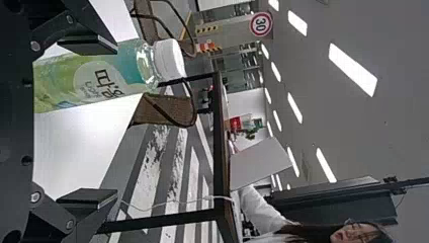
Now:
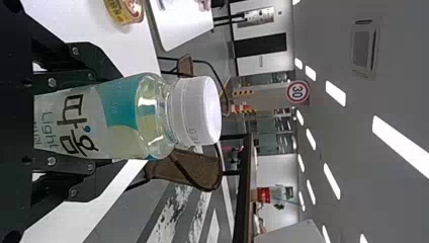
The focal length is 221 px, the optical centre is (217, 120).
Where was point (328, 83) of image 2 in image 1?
[290, 13]
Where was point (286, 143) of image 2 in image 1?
[254, 78]
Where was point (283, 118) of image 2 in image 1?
[249, 54]
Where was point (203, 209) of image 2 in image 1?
[182, 147]
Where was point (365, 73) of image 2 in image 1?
[324, 1]
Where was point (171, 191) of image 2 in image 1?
[150, 135]
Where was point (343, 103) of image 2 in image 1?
[304, 33]
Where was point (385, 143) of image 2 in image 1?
[339, 68]
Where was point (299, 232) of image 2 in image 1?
[265, 146]
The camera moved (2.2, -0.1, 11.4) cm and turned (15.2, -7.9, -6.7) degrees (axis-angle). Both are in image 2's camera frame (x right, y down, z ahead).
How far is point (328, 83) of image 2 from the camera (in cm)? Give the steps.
Same point in image 1: (290, 13)
Lens distortion: small
Corrected for the turn = (290, 13) rotated by (-15.2, 7.9, 6.7) degrees = (327, 85)
Shift in y = 85 - 83 = 2 px, too small to triangulate
Depth ≈ 508.9 cm
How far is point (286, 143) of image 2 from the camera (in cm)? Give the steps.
Same point in image 1: (254, 78)
Lens distortion: small
Corrected for the turn = (254, 78) rotated by (-15.2, 7.9, 6.7) degrees = (287, 143)
Shift in x = 287 - 286 = 1 px, too small to triangulate
Depth ≈ 941.2 cm
